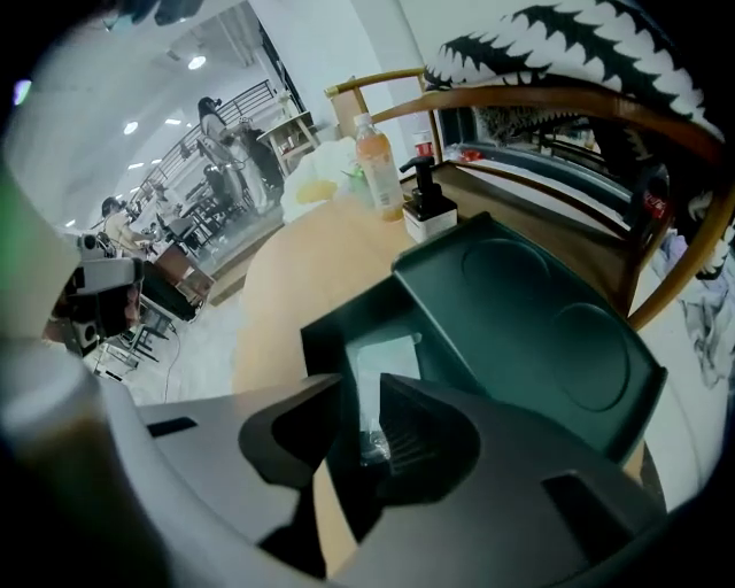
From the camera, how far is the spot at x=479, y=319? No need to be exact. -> 12 cm
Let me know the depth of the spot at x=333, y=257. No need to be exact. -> 37 cm
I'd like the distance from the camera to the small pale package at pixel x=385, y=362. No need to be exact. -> 20 cm
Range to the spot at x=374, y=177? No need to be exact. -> 30 cm
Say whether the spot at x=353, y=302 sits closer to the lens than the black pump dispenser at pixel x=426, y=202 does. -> yes
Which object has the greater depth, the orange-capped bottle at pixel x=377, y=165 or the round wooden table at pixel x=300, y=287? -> the round wooden table
